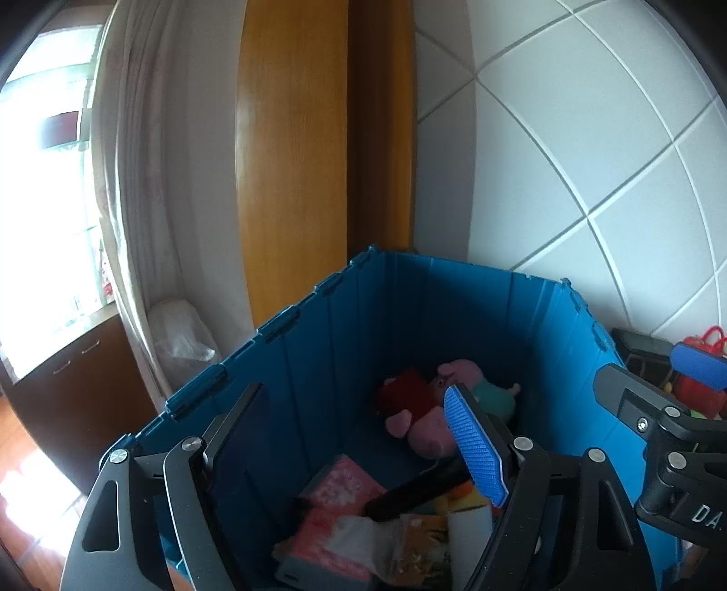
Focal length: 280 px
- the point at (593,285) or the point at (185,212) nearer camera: The point at (593,285)
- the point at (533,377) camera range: 45.8 centimeters
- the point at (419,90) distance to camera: 49.7 centimeters
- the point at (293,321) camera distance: 30.2 centimeters
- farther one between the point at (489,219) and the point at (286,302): The point at (286,302)
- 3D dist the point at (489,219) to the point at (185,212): 110.8 centimeters
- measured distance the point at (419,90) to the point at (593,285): 64.1 centimeters
